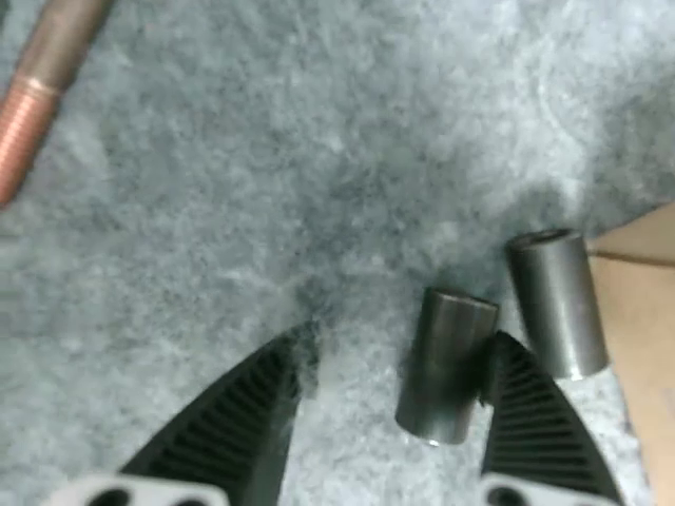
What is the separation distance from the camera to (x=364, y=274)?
11.9 centimetres

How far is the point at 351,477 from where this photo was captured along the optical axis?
5.02 inches

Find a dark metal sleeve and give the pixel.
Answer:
(447, 364)

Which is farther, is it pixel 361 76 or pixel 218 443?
pixel 361 76

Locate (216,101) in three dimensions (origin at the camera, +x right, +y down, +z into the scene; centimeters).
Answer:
(-3.0, -3.4, 10.8)

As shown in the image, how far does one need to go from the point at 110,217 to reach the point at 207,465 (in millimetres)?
62

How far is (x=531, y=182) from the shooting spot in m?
0.12

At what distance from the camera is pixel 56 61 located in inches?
3.84

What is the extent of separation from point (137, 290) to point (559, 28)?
0.387 feet

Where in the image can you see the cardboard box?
[637,315]

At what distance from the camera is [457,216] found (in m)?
0.12

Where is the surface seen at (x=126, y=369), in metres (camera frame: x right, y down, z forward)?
(-0.055, 0.028, 0.117)

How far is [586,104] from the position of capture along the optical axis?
0.12 meters

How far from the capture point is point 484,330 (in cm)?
11.7

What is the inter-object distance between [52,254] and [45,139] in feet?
0.09

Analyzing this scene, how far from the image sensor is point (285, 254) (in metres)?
0.12

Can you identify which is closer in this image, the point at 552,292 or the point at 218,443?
the point at 218,443

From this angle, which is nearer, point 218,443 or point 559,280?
point 218,443
